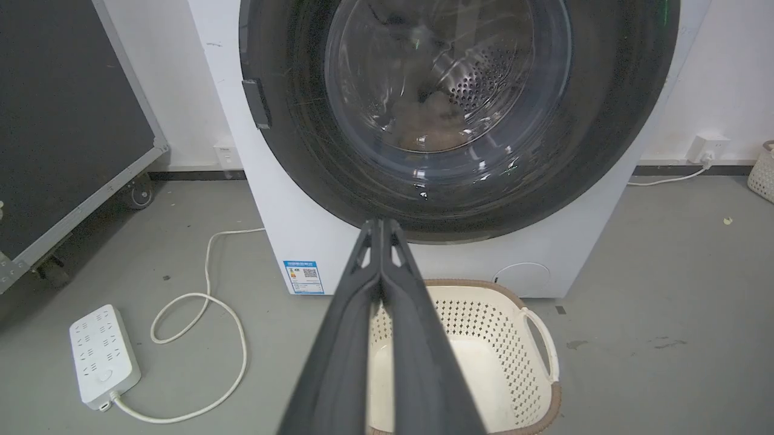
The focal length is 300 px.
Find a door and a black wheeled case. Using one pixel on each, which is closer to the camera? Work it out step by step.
Door: pixel (303, 150), depth ≈ 42.1 cm
Black wheeled case: pixel (66, 121), depth ≈ 73.4 cm
Comparison: 42.1 < 73.4
Answer: door
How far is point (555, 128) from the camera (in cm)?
38.7
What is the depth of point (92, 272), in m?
0.82
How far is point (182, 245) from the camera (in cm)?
89.0
